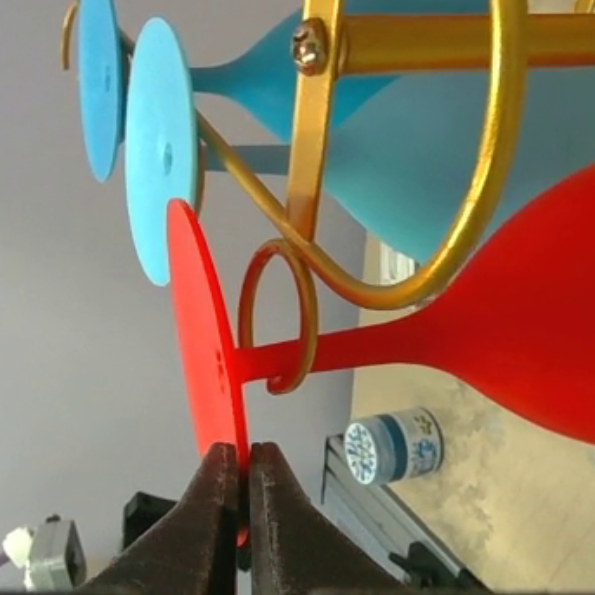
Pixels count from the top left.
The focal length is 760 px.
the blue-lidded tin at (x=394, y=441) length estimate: 8.8 centimeters
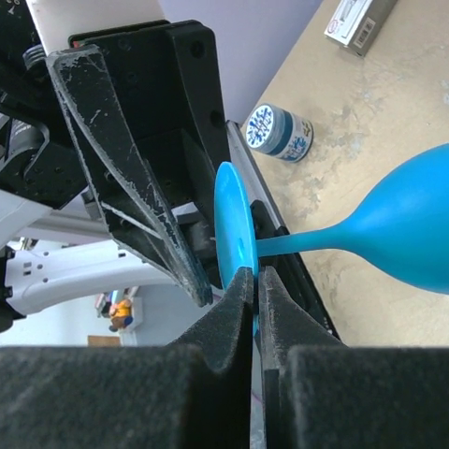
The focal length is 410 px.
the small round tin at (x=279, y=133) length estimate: 9.0 centimeters
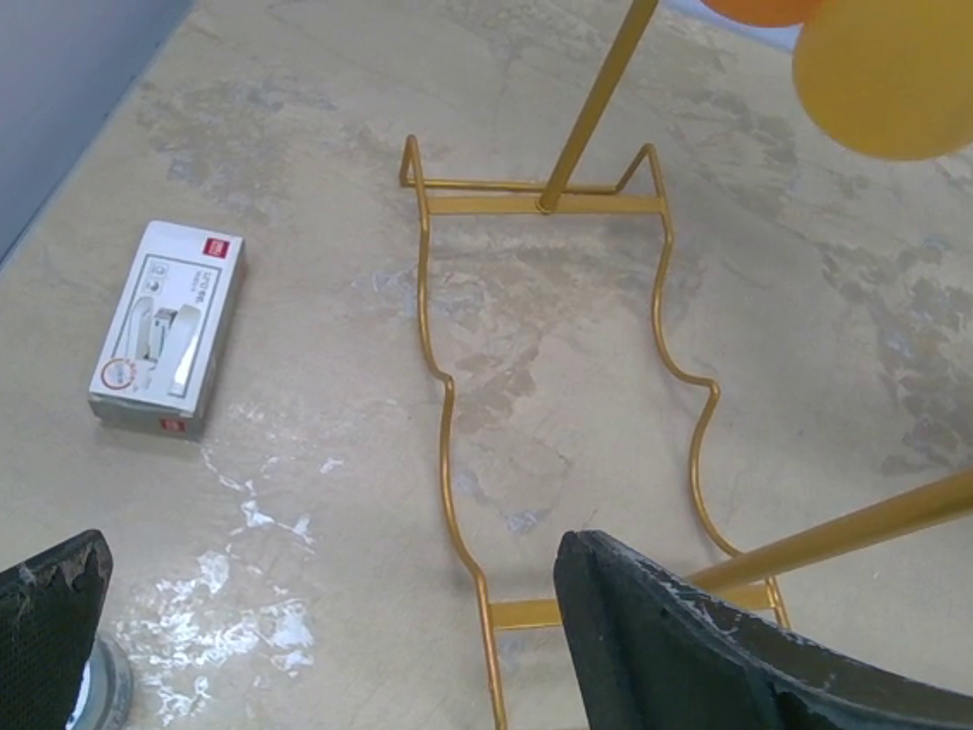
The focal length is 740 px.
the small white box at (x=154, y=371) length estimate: 11.3 centimeters
